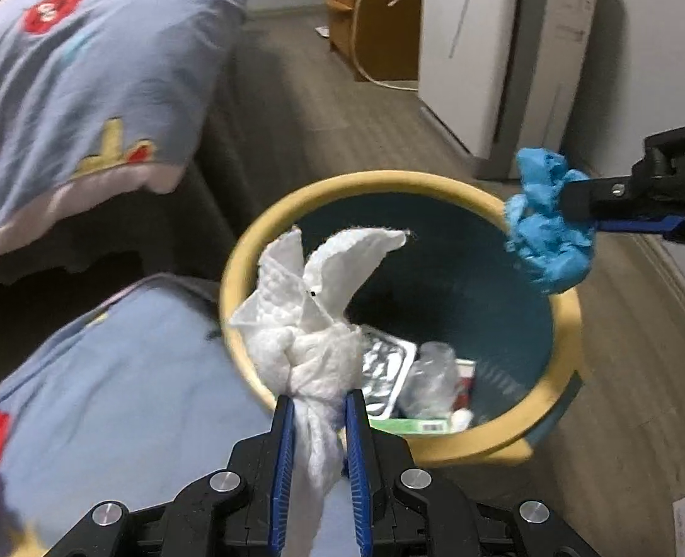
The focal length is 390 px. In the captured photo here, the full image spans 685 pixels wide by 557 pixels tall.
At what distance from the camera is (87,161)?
239 millimetres

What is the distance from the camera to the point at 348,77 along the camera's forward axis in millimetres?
1284

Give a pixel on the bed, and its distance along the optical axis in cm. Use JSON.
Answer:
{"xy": [26, 103], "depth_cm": 25.5}

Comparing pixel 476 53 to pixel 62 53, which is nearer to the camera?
pixel 62 53

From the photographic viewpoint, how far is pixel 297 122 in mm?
1018

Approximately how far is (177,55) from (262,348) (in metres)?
0.254

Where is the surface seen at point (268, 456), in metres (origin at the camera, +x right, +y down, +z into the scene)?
(-0.017, 0.040, 0.080)

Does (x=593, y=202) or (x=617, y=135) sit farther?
(x=617, y=135)

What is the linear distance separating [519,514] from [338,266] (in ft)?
0.309

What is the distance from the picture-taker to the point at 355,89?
3.910ft

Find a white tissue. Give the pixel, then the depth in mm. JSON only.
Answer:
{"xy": [310, 323], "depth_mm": 120}

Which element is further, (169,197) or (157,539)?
(169,197)

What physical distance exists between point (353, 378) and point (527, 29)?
0.758m

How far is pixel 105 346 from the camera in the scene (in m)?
0.257

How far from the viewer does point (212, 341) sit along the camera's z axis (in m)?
0.265

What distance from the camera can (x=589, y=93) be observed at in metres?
0.697

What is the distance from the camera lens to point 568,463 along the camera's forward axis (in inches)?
16.20

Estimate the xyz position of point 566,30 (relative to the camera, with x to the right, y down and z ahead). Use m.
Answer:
(0.450, -0.504, 0.563)

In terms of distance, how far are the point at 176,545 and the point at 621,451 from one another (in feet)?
1.966
